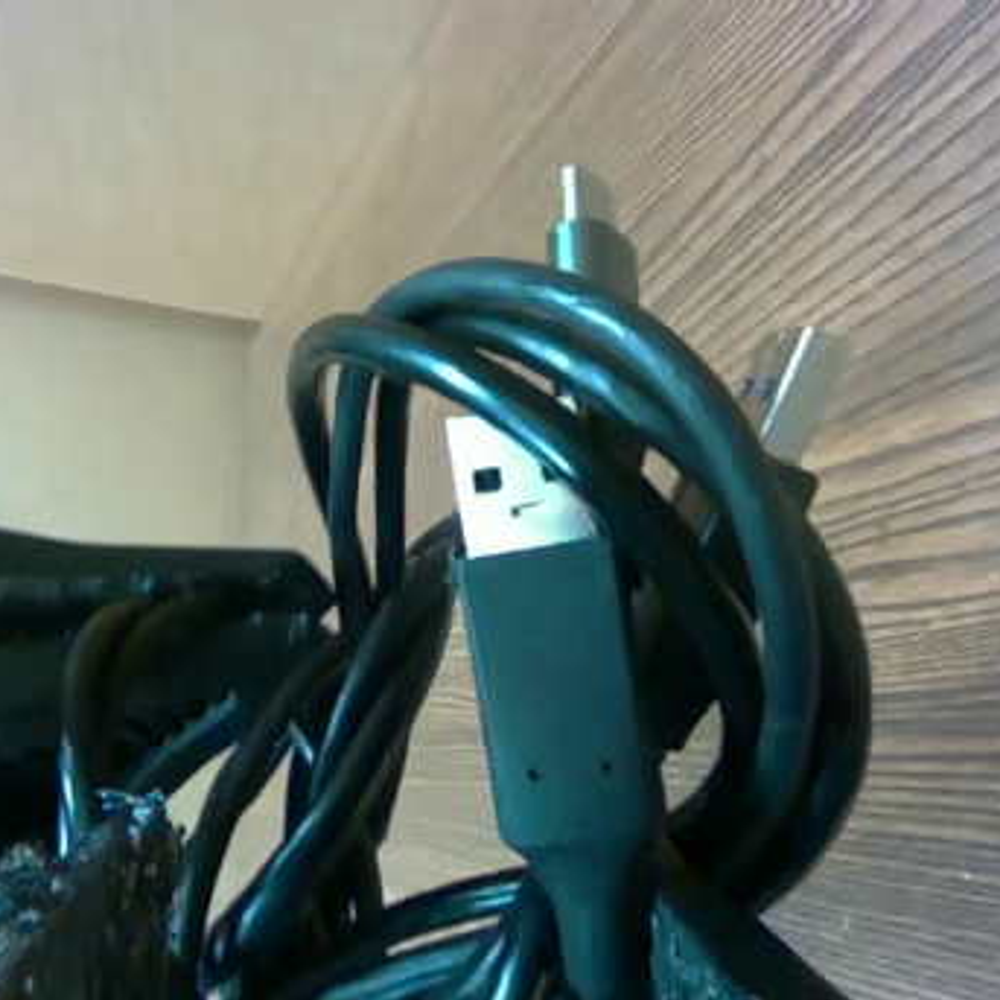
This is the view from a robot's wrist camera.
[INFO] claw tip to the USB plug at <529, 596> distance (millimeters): 31
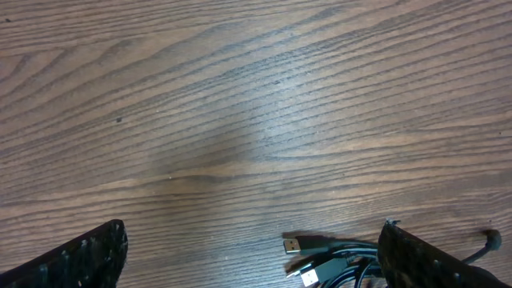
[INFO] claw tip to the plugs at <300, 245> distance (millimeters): 155
